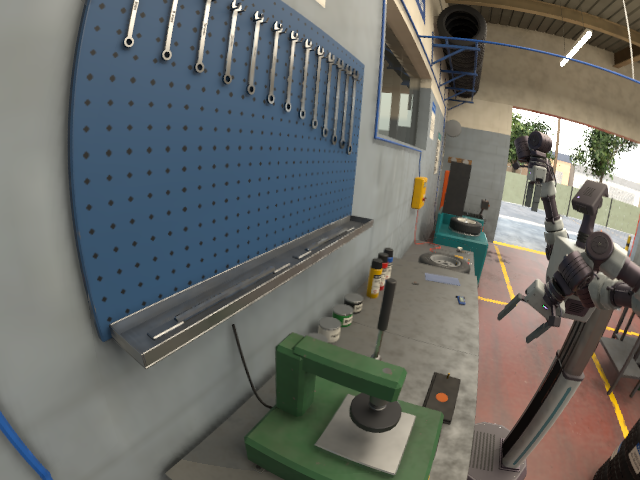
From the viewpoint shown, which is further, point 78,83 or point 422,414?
point 422,414

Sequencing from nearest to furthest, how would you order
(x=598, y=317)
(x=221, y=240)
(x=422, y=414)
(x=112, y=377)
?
1. (x=112, y=377)
2. (x=221, y=240)
3. (x=422, y=414)
4. (x=598, y=317)

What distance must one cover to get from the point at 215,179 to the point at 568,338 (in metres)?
1.414

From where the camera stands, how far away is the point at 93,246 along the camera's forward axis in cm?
35.6

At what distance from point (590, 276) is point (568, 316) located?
48.4cm

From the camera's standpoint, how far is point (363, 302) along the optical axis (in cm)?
151.5

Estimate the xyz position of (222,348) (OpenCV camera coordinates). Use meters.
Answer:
(-0.255, 0.283, 0.716)

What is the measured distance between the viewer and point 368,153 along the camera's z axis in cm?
142.9

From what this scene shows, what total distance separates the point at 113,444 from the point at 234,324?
1.429 feet

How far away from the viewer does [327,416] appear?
68.1 cm

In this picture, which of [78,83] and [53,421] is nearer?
[78,83]

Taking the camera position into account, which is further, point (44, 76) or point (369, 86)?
point (369, 86)

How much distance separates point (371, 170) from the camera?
1.524m

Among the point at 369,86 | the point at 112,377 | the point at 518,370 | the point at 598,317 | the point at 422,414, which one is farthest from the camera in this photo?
the point at 518,370

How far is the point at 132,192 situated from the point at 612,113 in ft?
27.009

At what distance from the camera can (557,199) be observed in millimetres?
13357

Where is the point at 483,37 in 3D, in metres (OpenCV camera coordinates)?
(1.924, -2.382, 2.572)

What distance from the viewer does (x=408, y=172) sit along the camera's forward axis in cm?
249.7

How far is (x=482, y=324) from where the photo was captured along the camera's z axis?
9.371ft

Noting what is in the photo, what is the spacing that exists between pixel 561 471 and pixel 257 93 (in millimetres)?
2522

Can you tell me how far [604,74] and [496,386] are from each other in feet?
23.906

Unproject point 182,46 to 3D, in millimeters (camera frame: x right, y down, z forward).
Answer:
(-237, -334, 402)

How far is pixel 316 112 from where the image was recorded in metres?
0.844
